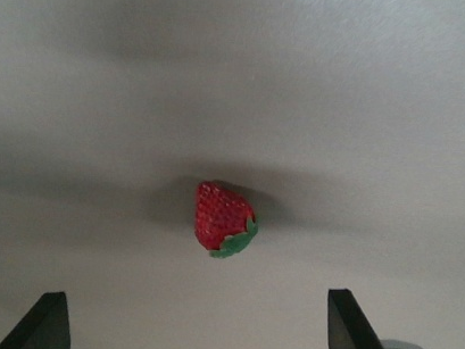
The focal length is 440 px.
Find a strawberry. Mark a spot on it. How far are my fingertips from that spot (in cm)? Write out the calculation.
Where the fingertips would meet: pixel (199, 297), depth ~ 16.4 cm
Strawberry: pixel (226, 226), depth ~ 21.2 cm
Forward = object depth - fingertip depth = 21.2 - 16.4 = 4.8 cm
Right of the fingertips ~ 1.0 cm
Down from the fingertips ~ -1.7 cm
Distance = sqrt(forward**2 + right**2 + down**2) = sqrt(4.8**2 + 1.0**2 + (-1.7)**2) = 5.2 cm
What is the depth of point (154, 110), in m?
0.211
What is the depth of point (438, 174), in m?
0.216
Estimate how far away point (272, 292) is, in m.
0.241
